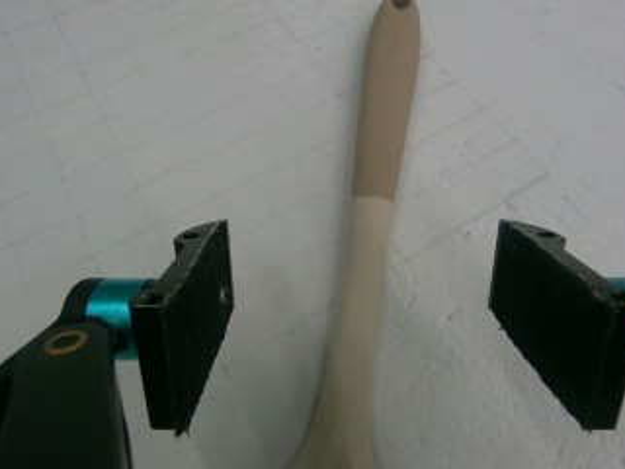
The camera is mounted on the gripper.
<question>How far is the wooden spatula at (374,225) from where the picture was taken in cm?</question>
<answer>roughly 15.3 centimetres</answer>
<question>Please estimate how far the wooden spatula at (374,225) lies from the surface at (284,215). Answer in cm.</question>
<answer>roughly 3.3 centimetres</answer>
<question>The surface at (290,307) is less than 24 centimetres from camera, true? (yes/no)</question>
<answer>yes</answer>
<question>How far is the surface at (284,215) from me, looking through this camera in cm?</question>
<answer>roughly 15.9 centimetres</answer>
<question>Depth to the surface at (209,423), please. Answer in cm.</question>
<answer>roughly 12.7 centimetres</answer>
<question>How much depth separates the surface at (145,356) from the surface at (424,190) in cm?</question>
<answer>roughly 9.7 centimetres</answer>
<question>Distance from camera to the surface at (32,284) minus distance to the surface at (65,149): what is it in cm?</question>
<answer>roughly -2.6 centimetres</answer>
